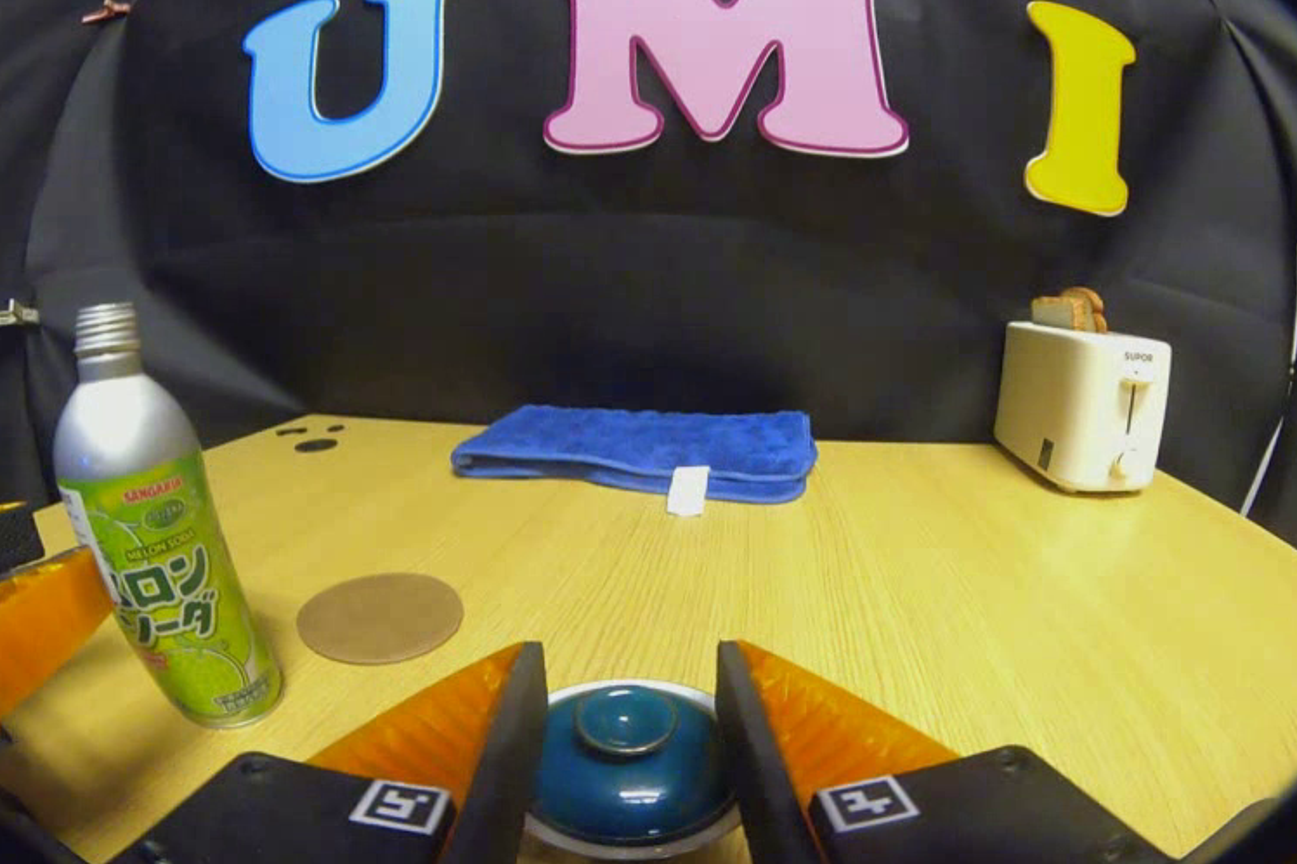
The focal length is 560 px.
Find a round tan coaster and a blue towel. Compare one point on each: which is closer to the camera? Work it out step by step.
Round tan coaster: at (375, 618), depth ~ 27.6 cm
Blue towel: at (606, 445), depth ~ 59.2 cm
Comparison: 27.6 < 59.2
Closer to the camera: round tan coaster
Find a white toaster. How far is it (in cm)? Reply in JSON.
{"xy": [1084, 380], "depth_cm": 38.1}
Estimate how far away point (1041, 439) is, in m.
0.458
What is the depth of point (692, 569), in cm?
35.7
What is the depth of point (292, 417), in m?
0.744
